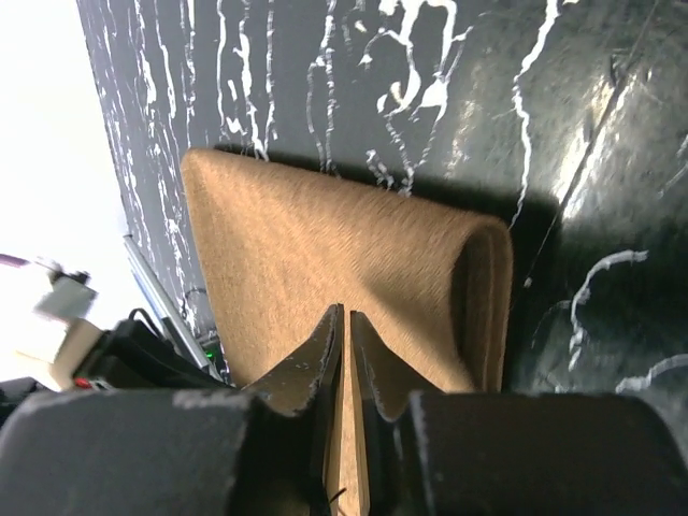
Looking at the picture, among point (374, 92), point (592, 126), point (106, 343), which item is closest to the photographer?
point (592, 126)

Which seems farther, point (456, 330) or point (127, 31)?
point (127, 31)

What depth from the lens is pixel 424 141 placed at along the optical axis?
5.40 inches

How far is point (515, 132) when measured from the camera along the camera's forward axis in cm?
11.2

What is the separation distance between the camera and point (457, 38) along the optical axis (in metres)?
0.117

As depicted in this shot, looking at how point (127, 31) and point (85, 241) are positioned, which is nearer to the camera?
point (127, 31)

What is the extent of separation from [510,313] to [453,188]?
0.043 metres

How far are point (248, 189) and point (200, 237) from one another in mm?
89

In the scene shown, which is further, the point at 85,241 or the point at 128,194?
the point at 85,241

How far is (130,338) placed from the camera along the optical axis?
0.315 metres

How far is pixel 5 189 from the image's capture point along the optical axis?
58.0 cm

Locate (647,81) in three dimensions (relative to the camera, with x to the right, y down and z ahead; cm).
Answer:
(6.2, -3.7, 8.6)

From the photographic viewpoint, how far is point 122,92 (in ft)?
1.423

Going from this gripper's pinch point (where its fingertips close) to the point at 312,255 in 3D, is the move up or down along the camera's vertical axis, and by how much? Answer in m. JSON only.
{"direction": "up", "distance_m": 0.023}

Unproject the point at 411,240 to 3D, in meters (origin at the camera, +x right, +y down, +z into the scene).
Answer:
(0.020, -0.007, 0.132)

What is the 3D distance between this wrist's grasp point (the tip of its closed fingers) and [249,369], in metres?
0.212

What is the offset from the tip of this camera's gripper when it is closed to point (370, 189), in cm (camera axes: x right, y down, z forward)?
(1.0, -4.6, 0.6)

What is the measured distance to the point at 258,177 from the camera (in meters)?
0.207

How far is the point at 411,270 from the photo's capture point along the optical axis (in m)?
0.134

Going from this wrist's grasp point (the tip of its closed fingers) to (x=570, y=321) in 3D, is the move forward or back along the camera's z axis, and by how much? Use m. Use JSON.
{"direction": "back", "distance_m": 0.034}

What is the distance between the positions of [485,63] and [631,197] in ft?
0.166

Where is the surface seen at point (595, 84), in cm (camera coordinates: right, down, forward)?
(5.5, -4.0, 9.3)

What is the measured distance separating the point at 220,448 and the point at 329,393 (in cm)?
4.7

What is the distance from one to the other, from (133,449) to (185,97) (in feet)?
1.021

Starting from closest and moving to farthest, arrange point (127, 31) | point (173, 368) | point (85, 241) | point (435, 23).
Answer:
point (435, 23) < point (173, 368) < point (127, 31) < point (85, 241)

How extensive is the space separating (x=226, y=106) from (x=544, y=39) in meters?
0.194

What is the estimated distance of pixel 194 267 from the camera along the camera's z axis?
0.410 metres
